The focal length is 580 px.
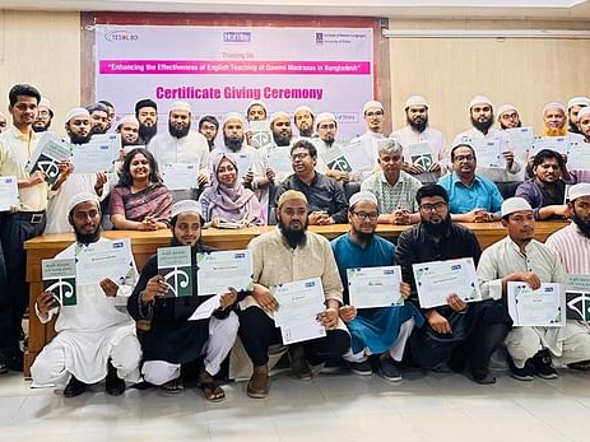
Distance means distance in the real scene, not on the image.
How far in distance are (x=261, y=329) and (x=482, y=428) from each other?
3.88ft

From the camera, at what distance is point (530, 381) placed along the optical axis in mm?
3364

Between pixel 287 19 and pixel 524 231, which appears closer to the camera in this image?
pixel 524 231

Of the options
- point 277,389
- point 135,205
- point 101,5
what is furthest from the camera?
point 101,5

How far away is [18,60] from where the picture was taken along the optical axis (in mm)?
6506

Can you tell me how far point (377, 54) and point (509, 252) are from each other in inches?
168

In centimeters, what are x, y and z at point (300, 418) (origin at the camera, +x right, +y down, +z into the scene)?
(2, 95, 281)

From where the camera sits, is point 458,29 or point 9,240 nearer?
point 9,240

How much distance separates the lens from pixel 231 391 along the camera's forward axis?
325 centimetres

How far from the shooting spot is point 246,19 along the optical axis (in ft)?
22.4

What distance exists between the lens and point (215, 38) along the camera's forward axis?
267 inches

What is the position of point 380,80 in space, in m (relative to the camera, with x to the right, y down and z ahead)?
(1.05, -1.73, 7.14)

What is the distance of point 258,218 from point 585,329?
2207 millimetres

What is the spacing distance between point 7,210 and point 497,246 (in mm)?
2971

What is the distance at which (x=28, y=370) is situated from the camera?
135 inches

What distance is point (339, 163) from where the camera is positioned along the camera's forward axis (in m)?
4.30

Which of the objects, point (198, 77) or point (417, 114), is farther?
point (198, 77)

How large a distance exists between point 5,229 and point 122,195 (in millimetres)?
764

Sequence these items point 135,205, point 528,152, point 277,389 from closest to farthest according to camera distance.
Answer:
point 277,389
point 135,205
point 528,152

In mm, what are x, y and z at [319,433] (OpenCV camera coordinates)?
(106, 948, 2617)

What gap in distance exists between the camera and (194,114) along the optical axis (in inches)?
267

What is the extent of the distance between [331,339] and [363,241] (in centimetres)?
62

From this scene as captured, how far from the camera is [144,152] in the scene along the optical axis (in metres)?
3.96
